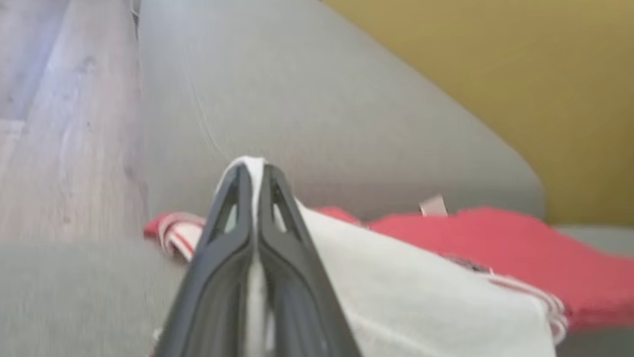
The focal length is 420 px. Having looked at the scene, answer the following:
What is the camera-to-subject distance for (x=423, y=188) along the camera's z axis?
22.28 inches

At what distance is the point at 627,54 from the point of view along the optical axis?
65.9 centimetres

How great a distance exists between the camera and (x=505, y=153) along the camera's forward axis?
0.71m

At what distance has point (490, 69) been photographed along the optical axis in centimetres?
85.2

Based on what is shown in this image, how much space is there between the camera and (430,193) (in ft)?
1.87

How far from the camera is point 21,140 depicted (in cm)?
84.2

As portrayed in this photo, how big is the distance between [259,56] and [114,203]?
0.42 meters

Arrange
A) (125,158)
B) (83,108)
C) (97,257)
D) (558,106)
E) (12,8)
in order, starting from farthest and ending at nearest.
(12,8), (83,108), (125,158), (558,106), (97,257)

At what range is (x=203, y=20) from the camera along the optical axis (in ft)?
2.57

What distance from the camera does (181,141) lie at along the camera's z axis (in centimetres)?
52.5

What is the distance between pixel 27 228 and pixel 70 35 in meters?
0.95

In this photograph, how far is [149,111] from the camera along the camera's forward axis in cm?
71.3

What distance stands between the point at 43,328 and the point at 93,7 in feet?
5.95

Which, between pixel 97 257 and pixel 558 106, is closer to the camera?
pixel 97 257

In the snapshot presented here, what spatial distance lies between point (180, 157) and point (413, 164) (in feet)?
0.99

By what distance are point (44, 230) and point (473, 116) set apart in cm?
79.7

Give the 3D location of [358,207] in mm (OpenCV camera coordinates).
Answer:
(48, 33, 517)

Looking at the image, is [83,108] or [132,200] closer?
[132,200]

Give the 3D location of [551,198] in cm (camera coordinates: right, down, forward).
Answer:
(37.7, 3.1, 74.8)

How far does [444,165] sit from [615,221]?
324mm

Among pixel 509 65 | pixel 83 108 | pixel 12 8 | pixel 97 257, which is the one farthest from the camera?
pixel 12 8

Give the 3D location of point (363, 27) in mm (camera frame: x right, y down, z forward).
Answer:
(133, -441, 1230)

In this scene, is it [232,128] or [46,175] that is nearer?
[232,128]
